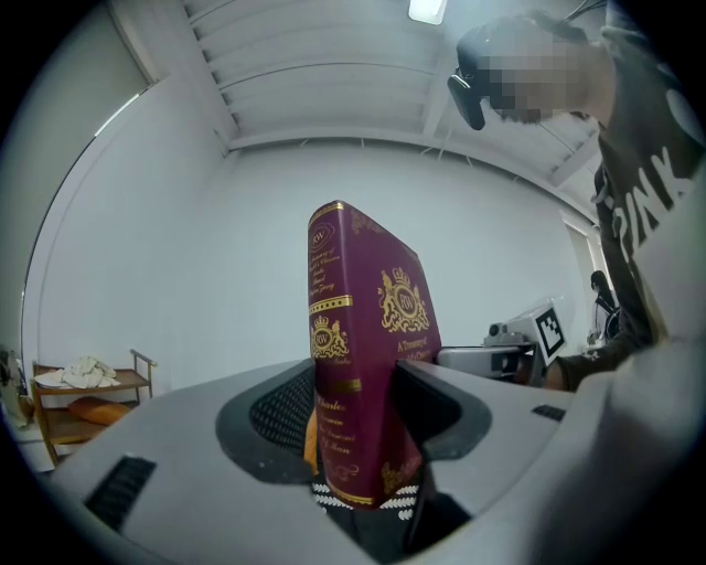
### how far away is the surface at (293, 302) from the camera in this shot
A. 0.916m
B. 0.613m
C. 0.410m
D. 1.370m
A. 0.916m

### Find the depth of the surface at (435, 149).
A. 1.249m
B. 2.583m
A. 1.249m

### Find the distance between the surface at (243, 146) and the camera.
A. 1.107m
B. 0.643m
A. 1.107m

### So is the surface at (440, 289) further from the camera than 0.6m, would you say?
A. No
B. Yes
B. Yes

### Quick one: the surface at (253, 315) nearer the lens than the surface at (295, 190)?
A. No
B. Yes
B. Yes

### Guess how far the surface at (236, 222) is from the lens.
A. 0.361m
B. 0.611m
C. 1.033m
C. 1.033m

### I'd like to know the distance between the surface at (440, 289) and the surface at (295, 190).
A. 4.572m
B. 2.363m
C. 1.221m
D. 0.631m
C. 1.221m

